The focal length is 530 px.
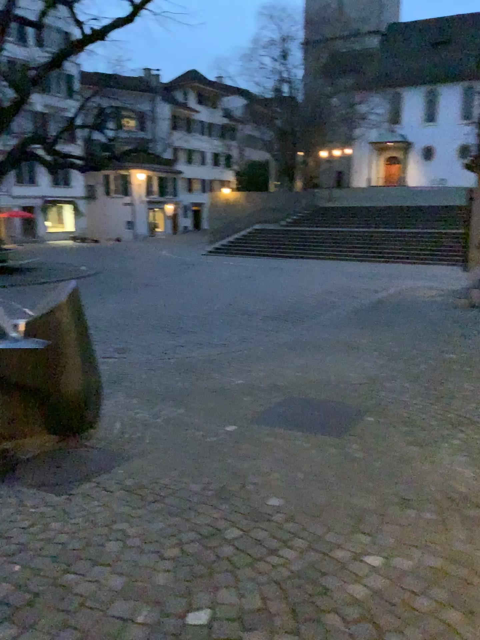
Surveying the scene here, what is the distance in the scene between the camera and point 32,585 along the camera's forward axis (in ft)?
7.14

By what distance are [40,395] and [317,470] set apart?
82.6 inches

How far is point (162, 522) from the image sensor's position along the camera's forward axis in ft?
8.79

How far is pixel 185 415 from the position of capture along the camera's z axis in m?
4.54

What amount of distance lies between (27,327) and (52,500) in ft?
4.89

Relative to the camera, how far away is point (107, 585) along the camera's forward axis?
2162 mm

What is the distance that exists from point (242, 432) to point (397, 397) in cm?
153

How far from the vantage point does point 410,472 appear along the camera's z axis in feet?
10.7

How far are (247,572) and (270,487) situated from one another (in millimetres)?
871

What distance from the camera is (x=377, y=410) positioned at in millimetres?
4441

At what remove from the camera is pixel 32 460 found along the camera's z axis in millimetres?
3656

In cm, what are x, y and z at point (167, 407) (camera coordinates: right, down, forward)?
(-64, 84, 474)

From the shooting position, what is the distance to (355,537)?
2.54 meters

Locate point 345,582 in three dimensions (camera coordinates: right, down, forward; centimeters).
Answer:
(44, 111, 219)

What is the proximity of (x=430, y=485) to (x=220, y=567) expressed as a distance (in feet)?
4.70

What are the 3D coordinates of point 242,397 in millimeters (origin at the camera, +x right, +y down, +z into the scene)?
(33, 786, 4934)

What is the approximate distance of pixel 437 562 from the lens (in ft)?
7.58

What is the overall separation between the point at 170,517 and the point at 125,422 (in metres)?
1.78
